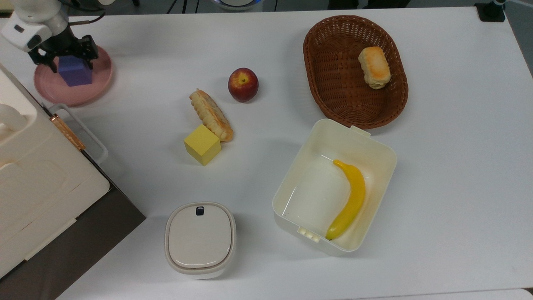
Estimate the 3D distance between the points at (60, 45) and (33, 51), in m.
0.085
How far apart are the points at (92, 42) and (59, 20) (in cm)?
12.6
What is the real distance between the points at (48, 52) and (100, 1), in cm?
24.1
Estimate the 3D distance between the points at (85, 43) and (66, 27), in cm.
6.5
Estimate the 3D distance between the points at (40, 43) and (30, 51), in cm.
5.2
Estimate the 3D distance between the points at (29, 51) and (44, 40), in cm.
8.5
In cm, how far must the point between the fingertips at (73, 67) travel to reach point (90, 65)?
5.0
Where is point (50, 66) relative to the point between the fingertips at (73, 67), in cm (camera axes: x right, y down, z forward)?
-3.5, 0.6, -4.1
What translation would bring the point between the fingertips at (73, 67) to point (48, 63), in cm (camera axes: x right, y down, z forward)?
-3.3, 0.3, -5.4
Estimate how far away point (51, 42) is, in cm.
80.4
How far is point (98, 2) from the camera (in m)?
0.720
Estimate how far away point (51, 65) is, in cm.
90.8
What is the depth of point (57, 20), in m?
0.759
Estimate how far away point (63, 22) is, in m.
0.780
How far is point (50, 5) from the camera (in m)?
0.728
